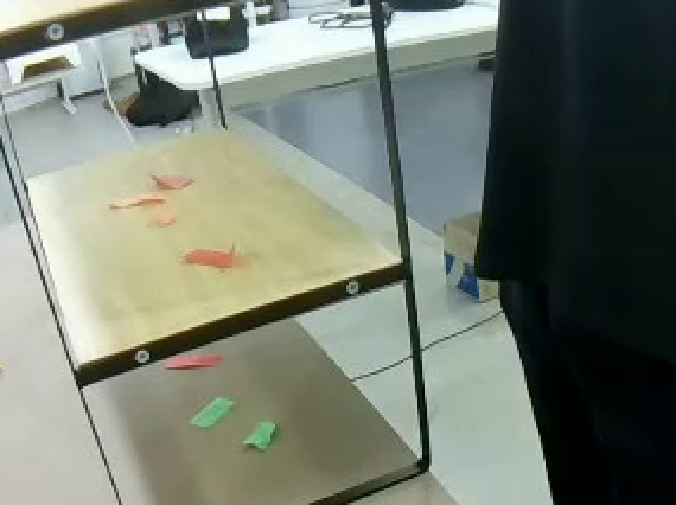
the spot at (143, 399) z-depth (meters) = 0.7
sensor-to-spot at (501, 378) distance (meters) = 2.2
the shelf near (202, 245) z distance from camera (meters) = 0.6
closest between the spot at (81, 119) and the spot at (397, 314) = spot at (397, 314)
